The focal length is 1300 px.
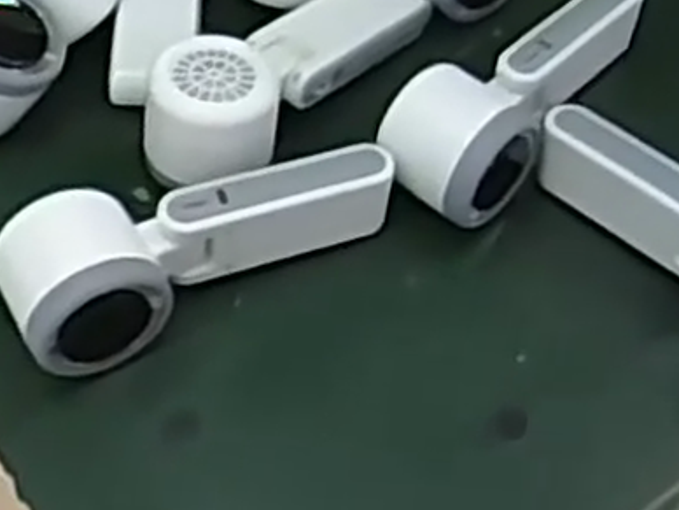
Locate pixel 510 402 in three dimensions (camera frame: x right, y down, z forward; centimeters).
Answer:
(6.9, 5.9, 53.1)

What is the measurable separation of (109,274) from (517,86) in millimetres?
205

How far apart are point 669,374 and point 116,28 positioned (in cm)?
29.9

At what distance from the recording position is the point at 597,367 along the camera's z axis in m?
0.55

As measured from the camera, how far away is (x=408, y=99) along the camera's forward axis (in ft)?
1.85

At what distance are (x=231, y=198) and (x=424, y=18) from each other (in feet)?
0.56

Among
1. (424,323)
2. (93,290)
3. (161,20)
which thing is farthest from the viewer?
(161,20)

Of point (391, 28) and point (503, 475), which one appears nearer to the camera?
point (503, 475)

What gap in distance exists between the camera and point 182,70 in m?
0.56

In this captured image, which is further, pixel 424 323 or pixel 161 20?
pixel 161 20

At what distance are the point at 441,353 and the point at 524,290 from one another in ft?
0.17

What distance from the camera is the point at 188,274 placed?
1.792ft

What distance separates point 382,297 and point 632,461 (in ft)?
0.41

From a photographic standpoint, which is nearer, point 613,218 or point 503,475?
point 503,475

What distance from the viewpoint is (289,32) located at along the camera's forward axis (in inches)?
23.93

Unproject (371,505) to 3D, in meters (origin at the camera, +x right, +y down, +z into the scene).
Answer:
(0.013, 0.097, 0.513)

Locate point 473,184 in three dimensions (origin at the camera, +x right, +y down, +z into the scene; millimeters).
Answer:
(57, -30, 547)

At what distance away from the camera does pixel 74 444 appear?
51.7 centimetres

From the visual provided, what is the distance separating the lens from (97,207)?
20.69 inches

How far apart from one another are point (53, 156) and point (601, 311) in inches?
10.15

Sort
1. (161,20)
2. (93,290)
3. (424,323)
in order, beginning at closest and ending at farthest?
1. (93,290)
2. (424,323)
3. (161,20)

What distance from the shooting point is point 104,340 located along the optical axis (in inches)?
20.40

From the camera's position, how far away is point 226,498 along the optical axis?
1.665 feet
